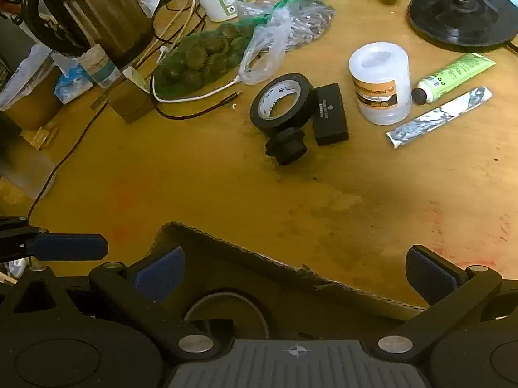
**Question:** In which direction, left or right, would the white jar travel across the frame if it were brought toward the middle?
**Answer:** left

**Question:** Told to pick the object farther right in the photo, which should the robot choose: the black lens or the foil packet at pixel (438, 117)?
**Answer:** the foil packet

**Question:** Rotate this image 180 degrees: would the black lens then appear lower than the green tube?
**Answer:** no

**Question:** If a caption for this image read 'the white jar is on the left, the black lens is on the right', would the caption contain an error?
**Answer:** yes

